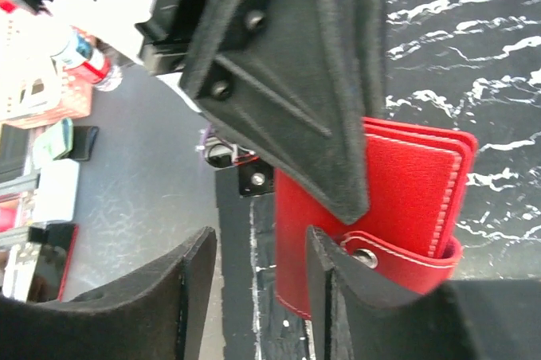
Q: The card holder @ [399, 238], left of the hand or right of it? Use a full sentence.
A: To grasp the card holder @ [399, 238], the jaws have to slide right.
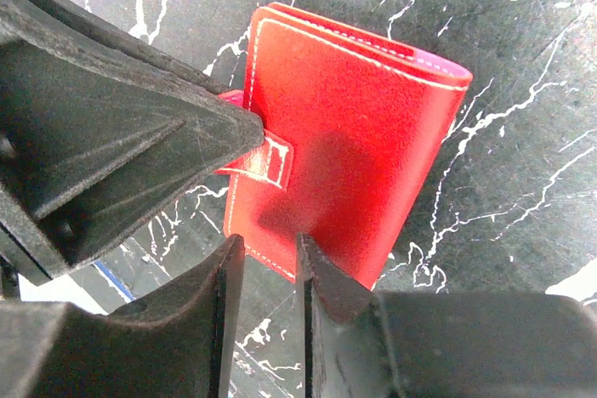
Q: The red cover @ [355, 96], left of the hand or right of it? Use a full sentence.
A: To grasp the red cover @ [355, 96], the jaws have to slide right.
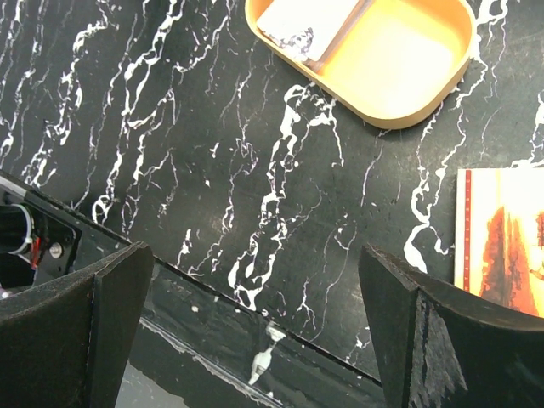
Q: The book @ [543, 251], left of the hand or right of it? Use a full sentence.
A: To grasp the book @ [543, 251], the jaws have to slide right.
